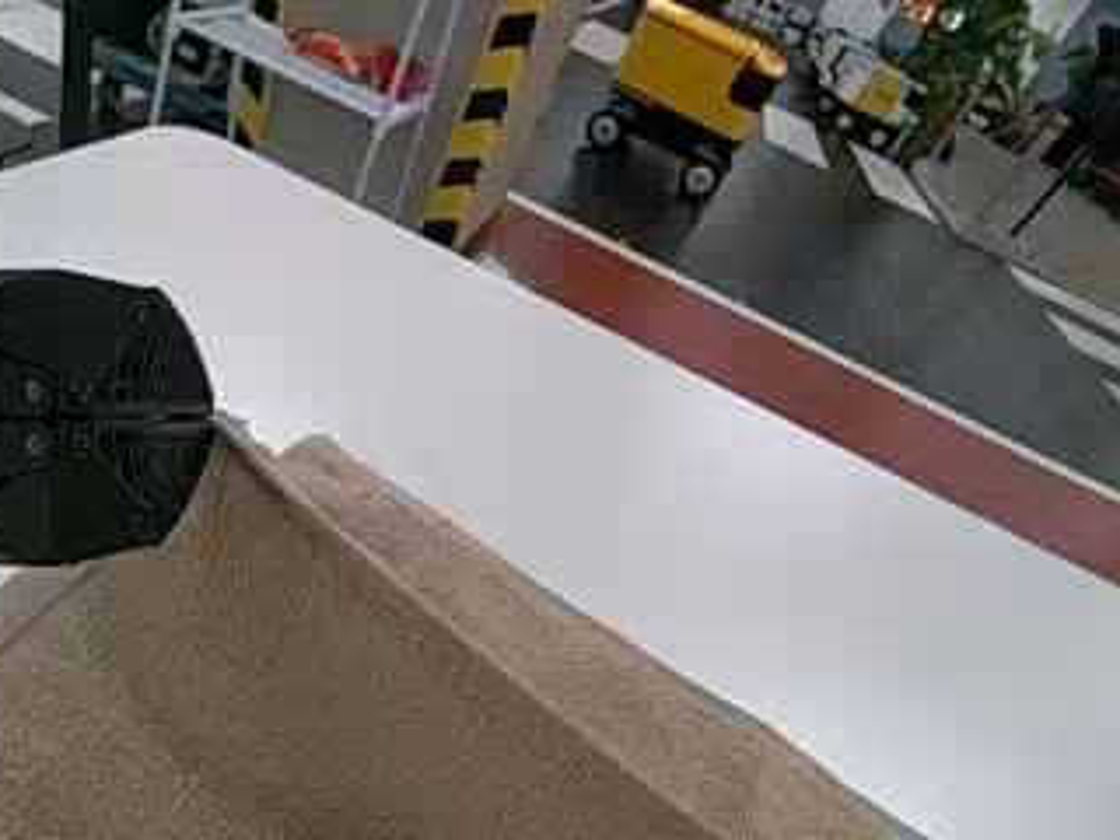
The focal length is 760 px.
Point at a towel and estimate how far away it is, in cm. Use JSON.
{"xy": [159, 656], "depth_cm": 22.5}
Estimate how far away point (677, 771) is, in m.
0.26
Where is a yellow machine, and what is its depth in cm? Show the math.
Position in the image: (698, 75)
Endpoints: (616, 66), (751, 134)
Span in pixels = sqrt((751 - 616)**2 + (134 - 66)**2) = 151 px
Physical span ~ 72.4 cm
Distance from the camera = focal length * physical span / span in pixels = 760 * 72.4 / 151 = 364.4 cm
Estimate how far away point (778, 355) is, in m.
2.71
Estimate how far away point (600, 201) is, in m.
3.33
